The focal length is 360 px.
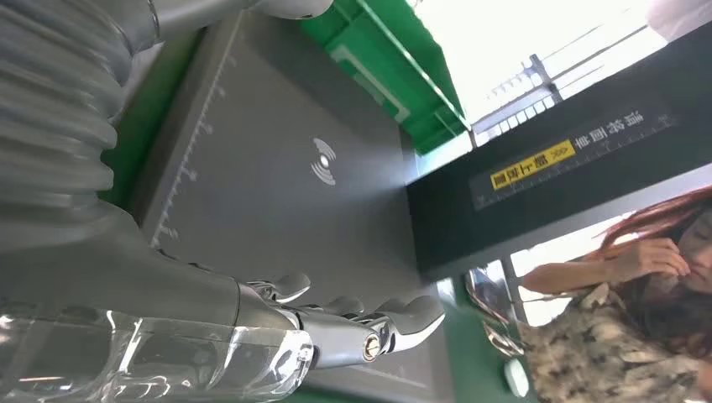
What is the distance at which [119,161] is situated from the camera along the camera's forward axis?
20.7 centimetres

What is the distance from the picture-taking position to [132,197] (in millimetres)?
200
